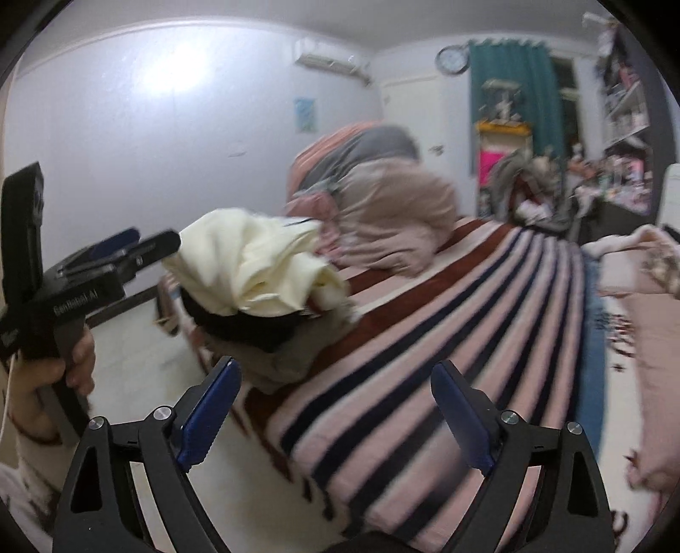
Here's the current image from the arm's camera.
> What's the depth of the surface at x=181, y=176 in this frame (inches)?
68
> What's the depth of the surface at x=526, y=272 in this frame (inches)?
28
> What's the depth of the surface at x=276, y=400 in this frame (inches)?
15
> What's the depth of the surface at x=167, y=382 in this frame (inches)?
40
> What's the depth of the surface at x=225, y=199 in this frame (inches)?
81
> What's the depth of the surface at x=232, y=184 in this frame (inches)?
81
